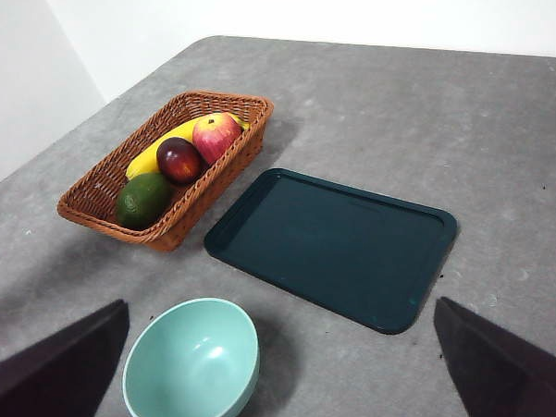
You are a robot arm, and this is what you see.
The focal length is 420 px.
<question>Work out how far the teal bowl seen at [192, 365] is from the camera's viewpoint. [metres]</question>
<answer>0.398 m, roughly.</answer>
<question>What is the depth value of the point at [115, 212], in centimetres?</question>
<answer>60.3 cm.</answer>
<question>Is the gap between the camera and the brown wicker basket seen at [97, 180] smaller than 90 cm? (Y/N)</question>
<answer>Y</answer>
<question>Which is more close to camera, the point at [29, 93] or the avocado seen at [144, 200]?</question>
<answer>I'd say the avocado seen at [144, 200].</answer>
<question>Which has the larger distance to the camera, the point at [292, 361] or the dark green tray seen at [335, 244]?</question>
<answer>Looks like the dark green tray seen at [335, 244].</answer>
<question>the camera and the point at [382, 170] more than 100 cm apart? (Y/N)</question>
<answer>N</answer>
